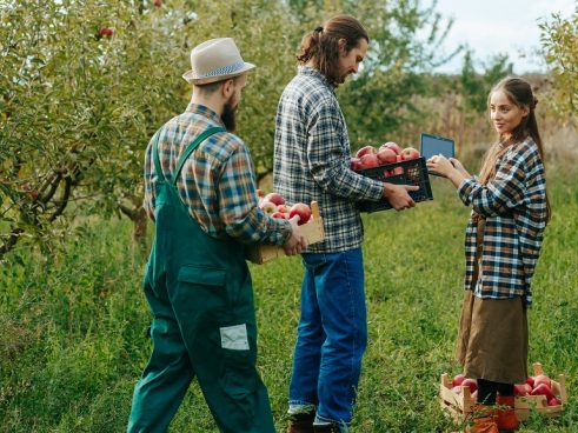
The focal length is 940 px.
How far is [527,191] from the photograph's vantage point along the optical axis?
14.5 ft

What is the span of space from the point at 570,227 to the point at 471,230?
5425mm

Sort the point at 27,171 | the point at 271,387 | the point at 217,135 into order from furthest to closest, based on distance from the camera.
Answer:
the point at 27,171, the point at 271,387, the point at 217,135

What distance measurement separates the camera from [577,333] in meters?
5.68

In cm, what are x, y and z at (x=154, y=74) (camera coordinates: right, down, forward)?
(-105, -111, 734)

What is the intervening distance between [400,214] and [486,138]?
24.7 ft

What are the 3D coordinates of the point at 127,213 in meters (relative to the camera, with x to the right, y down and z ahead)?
(-1.43, -0.03, 8.31)

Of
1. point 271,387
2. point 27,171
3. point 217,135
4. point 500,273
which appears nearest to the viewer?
point 217,135

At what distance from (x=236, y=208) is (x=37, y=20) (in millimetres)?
2581

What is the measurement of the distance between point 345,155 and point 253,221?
3.23ft

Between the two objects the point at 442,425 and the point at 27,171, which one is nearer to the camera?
the point at 442,425

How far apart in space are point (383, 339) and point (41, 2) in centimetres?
305

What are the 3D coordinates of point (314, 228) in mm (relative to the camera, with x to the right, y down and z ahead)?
(110, 53, 3980)

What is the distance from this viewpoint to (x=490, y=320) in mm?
4430

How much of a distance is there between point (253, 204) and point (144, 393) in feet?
2.98

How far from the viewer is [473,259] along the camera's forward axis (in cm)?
457

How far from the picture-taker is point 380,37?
1546 centimetres

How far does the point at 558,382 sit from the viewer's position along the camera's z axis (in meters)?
4.93

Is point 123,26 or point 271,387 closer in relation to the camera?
point 271,387

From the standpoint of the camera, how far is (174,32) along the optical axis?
8078 millimetres

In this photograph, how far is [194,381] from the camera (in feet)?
17.5

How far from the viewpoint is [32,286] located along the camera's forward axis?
5901mm

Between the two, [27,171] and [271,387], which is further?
[27,171]
